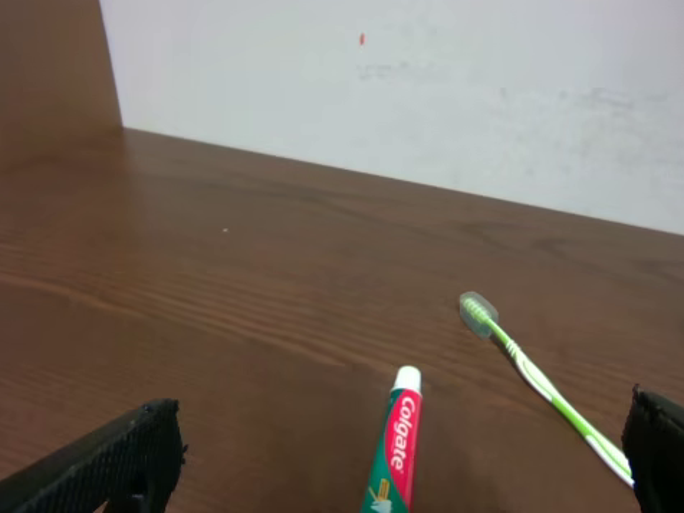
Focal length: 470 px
> Say whether the green toothbrush located at 479,312 is less than 70 centimetres from the pincer tips.
Yes
> How far forward is the red-and-green toothpaste tube located at 398,464, measured from the fingertips along where the gripper points?
10.4 centimetres
> In the end effector frame, what up/down move lines me up with the red-and-green toothpaste tube located at 398,464?
Down by 13.8 centimetres
